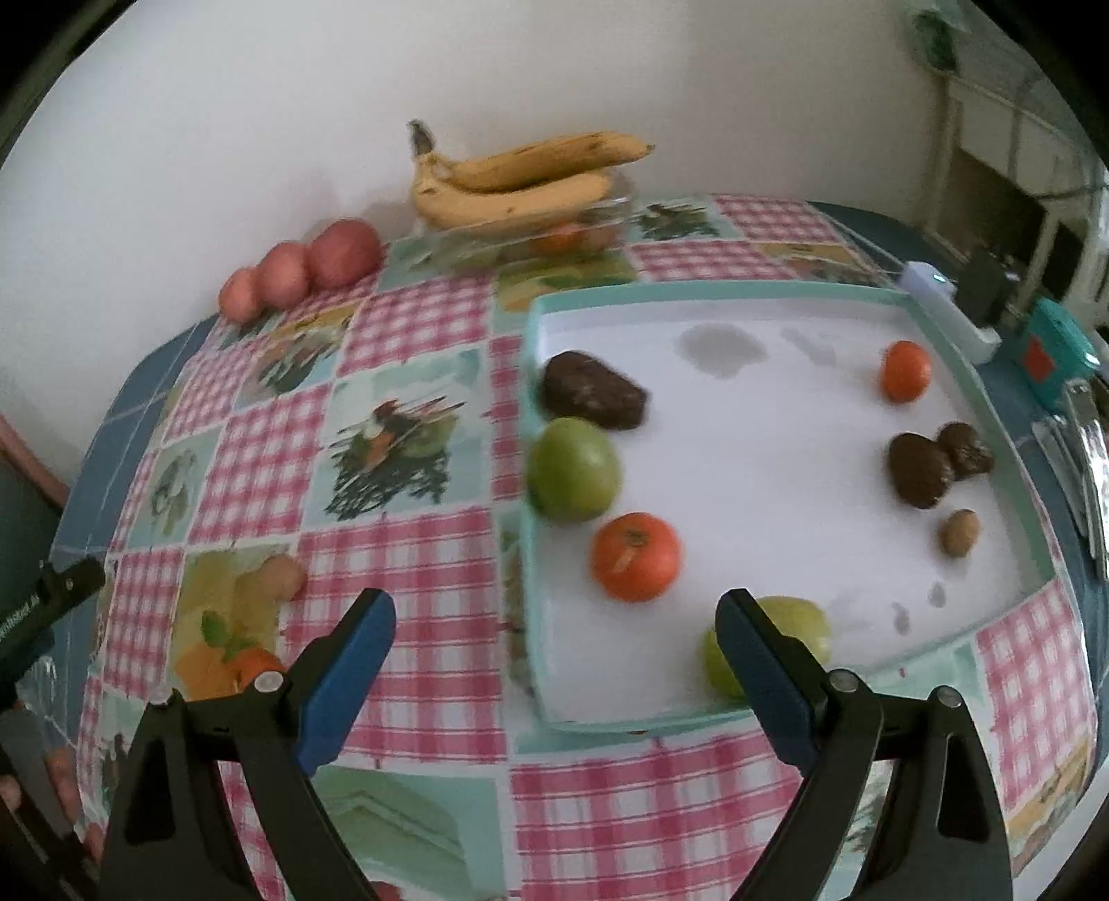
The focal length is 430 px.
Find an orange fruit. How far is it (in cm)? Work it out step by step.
Position in the image: (637, 552)
Opposite edges: (590, 557), (681, 557)
Apparent span = 681 - 590 = 91 px
Real span ≈ 3.5 cm
Depth = focal length * real span / apparent span = 430 * 3.5 / 91 = 16.5 cm
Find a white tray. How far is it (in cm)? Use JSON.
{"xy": [764, 464], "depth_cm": 19.6}
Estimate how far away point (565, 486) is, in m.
0.163
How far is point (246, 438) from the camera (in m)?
0.274
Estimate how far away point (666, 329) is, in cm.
25.2
